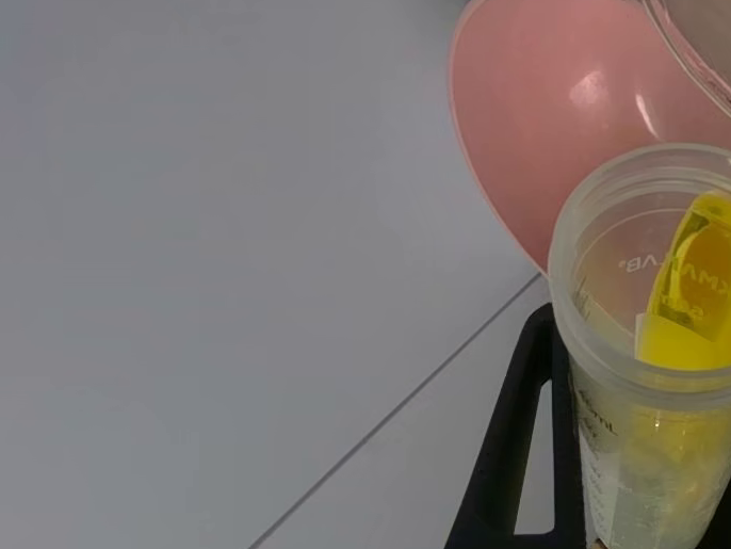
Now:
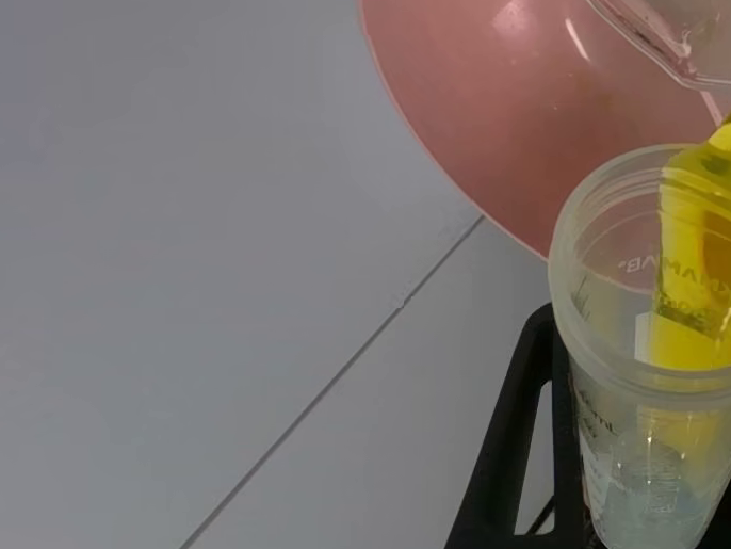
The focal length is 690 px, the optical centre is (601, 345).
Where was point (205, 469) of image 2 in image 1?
[244, 505]
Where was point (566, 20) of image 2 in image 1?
[637, 97]
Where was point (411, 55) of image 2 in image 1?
[490, 120]
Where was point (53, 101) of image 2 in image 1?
[162, 142]
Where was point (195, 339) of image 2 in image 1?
[253, 375]
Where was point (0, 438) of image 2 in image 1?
[62, 455]
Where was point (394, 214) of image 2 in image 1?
[451, 270]
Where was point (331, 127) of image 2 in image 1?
[403, 183]
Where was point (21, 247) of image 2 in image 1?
[112, 273]
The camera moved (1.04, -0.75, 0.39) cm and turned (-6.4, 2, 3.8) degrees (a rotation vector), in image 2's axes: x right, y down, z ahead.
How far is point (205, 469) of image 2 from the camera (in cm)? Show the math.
Match in image 1: (244, 505)
Lens distortion: small
Corrected for the turn = (244, 505) rotated by (6.4, -2, -3.8) degrees = (230, 452)
Disparity in x = 230 - 205 = 25 px
Pixels from centre = 230 - 601 = -371 px
Depth = (focal length * move right - pixels from centre * move ahead) / disparity = (690 * 1.04 - (-371) * 0.39) / 25 = (717.6 - (-144.69)) / 25 = 862.29 / 25 = 34.5 cm
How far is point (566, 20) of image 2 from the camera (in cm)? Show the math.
Match in image 1: (637, 97)
Lens distortion: small
Corrected for the turn = (637, 97) rotated by (6.4, -2, -3.8) degrees = (594, 5)
Disparity in x = 594 - 566 = 28 px
Pixels from centre = 594 - 601 = -7 px
Depth = (focal length * move right - pixels from centre * move ahead) / disparity = (690 * 1.04 - (-7) * 0.39) / 28 = (717.6 - (-2.73)) / 28 = 720.33 / 28 = 25.7 cm
